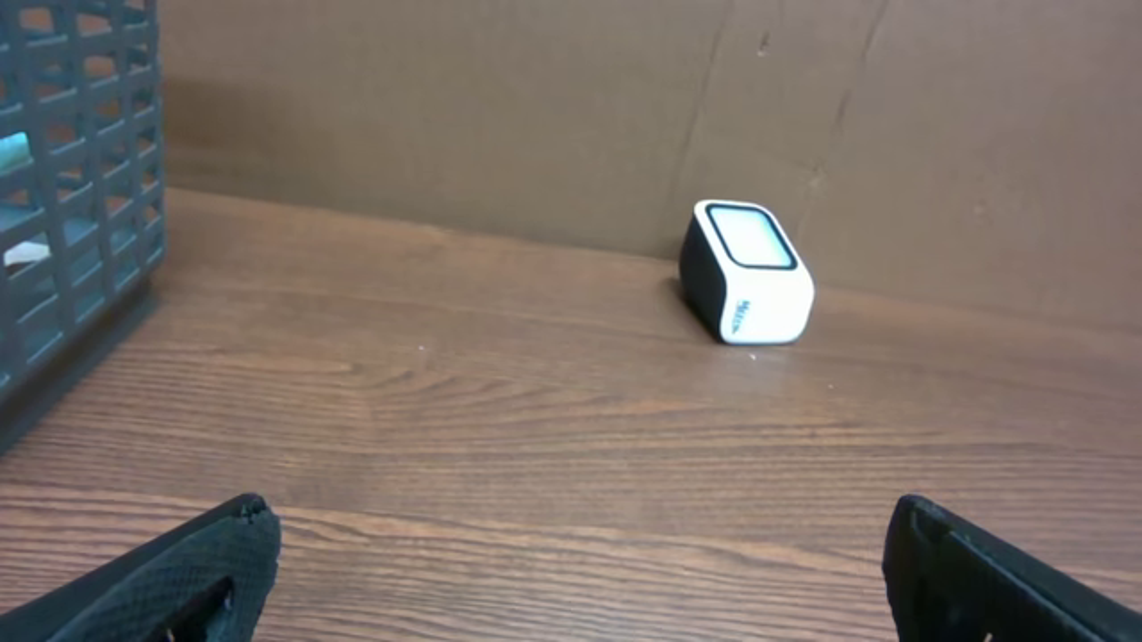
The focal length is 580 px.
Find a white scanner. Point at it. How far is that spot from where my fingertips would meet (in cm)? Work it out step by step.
Where the fingertips would meet: at (567, 527), depth ~ 9.5 cm
White scanner: at (746, 270), depth ~ 48.8 cm
Forward = object depth - fingertip depth = 48.8 - 9.5 = 39.3 cm
Right of the fingertips ~ 14.6 cm
Down from the fingertips ~ -7.8 cm
Distance = sqrt(forward**2 + right**2 + down**2) = sqrt(39.3**2 + 14.6**2 + (-7.8)**2) = 42.6 cm
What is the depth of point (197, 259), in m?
0.464
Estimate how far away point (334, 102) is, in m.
0.559
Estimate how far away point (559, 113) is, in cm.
56.9
